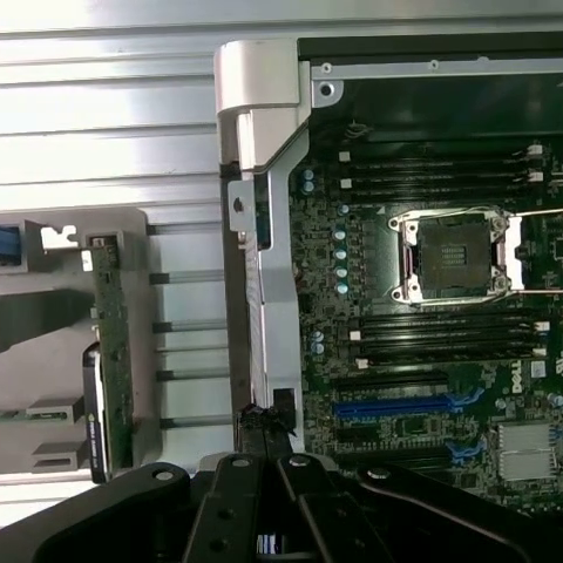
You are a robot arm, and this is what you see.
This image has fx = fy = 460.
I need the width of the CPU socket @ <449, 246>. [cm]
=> 8.1
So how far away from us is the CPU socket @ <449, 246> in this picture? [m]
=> 0.361
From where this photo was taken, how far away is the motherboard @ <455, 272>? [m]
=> 0.362
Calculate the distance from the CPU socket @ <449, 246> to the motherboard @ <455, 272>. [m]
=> 0.021
